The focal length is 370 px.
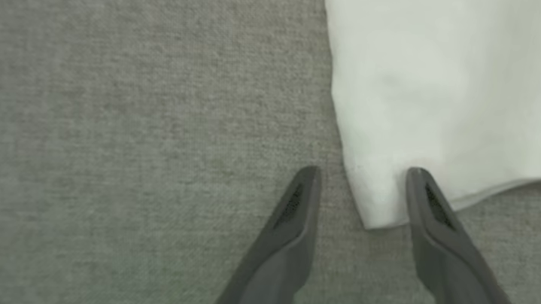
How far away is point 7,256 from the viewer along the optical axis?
0.339 ft

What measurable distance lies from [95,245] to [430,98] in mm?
96

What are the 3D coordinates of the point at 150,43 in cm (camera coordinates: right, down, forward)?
(-3.1, -2.9, 10.6)

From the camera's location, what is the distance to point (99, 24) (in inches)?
4.23

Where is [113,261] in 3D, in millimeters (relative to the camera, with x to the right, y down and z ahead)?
(-39, 28, 102)

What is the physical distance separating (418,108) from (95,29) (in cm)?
8.9

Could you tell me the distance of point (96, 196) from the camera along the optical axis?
10.3 cm

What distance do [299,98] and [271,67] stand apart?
0.45 inches

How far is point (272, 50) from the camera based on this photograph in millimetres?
104

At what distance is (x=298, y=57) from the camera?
104 millimetres

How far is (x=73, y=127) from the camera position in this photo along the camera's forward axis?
0.341 ft

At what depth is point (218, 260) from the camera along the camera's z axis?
0.332ft

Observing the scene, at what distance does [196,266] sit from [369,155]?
5.4cm

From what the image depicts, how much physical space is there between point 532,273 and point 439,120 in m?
0.054

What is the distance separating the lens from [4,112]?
105 mm

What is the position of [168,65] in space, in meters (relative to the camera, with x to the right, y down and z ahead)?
(-0.026, -0.023, 0.105)

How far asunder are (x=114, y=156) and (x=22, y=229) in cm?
2.8

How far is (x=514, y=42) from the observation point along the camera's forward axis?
0.314 ft
